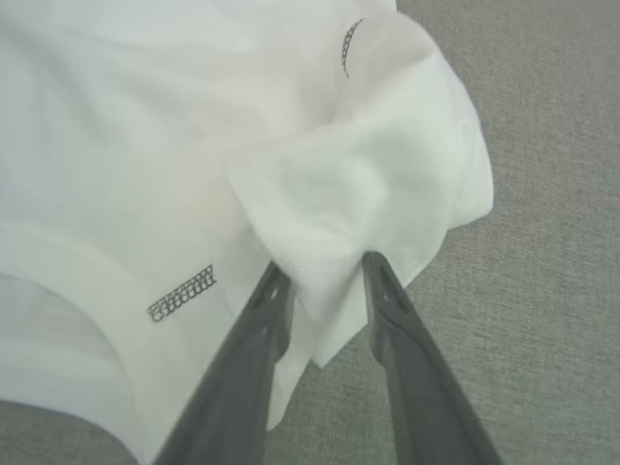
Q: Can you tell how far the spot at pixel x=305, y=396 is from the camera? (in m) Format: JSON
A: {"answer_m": 0.123}
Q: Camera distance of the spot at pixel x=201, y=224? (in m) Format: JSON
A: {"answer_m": 0.132}
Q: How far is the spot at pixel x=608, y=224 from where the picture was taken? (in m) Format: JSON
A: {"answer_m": 0.148}
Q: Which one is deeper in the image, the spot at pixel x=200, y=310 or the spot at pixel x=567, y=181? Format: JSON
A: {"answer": "spot at pixel x=567, y=181"}
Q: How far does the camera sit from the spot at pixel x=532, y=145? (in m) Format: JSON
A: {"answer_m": 0.159}
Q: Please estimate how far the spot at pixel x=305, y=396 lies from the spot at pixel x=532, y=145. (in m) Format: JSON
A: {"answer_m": 0.150}
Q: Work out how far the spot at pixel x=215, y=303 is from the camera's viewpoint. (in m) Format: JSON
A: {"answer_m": 0.123}
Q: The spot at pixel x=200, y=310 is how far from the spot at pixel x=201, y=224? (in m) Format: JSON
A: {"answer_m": 0.032}
